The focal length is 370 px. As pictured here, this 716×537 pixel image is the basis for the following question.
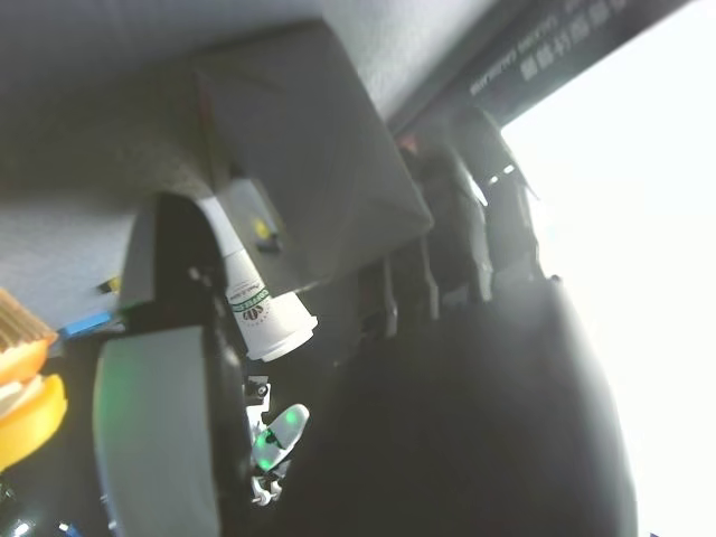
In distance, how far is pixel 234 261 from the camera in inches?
16.85

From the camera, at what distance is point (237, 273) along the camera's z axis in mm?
426
